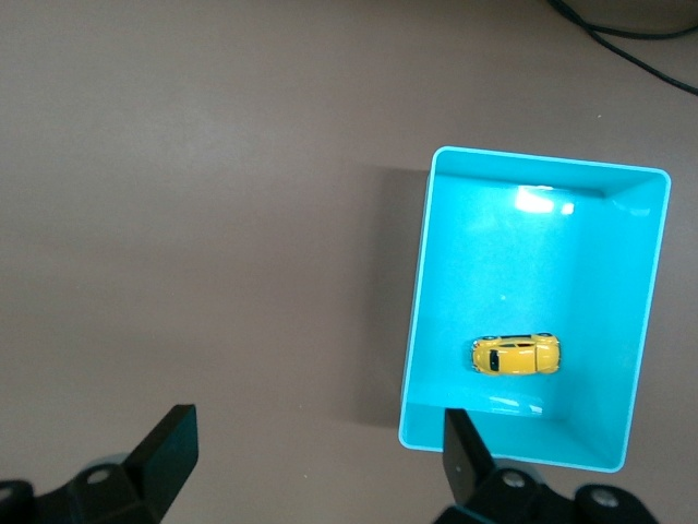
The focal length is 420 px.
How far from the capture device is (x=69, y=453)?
56.5cm

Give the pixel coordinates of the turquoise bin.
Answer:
(420, 328)

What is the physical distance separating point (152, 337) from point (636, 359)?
1.839 ft

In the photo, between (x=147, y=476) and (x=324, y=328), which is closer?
(x=147, y=476)

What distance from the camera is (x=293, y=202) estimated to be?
523 mm

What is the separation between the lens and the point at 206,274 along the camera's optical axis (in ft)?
1.756

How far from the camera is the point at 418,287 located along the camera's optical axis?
0.434m

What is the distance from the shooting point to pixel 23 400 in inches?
22.10

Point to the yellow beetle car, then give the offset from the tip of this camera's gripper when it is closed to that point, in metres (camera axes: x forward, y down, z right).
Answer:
[515, 355], offset (0.330, 0.048, 0.203)

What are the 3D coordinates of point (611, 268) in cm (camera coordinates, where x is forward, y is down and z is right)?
(47.5, 0.5, 29.4)

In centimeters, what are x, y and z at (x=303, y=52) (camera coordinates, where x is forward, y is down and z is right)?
(50.6, -25.4, -5.7)

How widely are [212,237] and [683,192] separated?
0.576m

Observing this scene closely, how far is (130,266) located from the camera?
53.9cm

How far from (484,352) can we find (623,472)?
0.246m

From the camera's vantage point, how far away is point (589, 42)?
491 mm

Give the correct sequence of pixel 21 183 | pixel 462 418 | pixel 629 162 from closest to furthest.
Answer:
1. pixel 462 418
2. pixel 629 162
3. pixel 21 183

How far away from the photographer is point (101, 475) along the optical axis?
0.106 m

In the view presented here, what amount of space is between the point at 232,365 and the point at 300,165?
0.268 m
